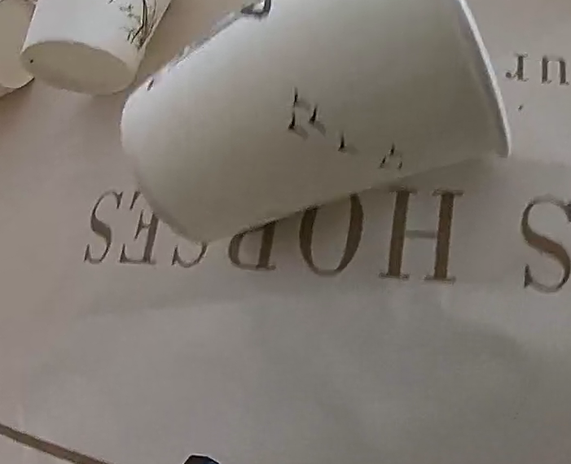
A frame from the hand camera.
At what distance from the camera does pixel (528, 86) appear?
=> Roughly 6 in
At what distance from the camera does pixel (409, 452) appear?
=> Roughly 5 in
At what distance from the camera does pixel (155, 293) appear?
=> Roughly 7 in
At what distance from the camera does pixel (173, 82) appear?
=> Roughly 5 in
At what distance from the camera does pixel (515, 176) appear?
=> Roughly 5 in
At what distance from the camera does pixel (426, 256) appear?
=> Roughly 6 in
